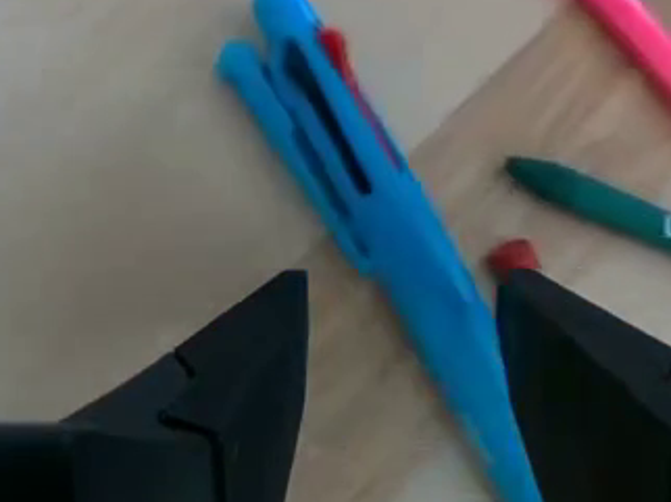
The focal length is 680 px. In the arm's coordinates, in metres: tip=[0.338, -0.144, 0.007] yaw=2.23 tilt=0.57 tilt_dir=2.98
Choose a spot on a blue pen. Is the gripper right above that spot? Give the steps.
Blue pen: pixel (374, 188)
Going straight down, the gripper lands at: (396, 298)
Offset right in the picture ≈ -0.006 m
Offset up in the picture ≈ 0.018 m
Picture right, in the arm's axes = (cos(yaw), sin(yaw)) = (cos(2.23), sin(2.23)) = (-0.612, 0.790)
Picture up, in the arm's axes = (-sin(yaw), cos(yaw)) = (-0.790, -0.612)
Move = offset right × picture right + offset up × picture up = -0.006 × (-0.612, 0.790) + 0.018 × (-0.790, -0.612) = (-0.011, -0.016) m
Goal = tip + move = (0.338, -0.144) + (-0.011, -0.016) = (0.327, -0.160) m
Length of the move = √((-0.011)² + (-0.016)²) = 0.019 m
Lined up (within 0.02 m)? 0.019 < 0.02, so yes
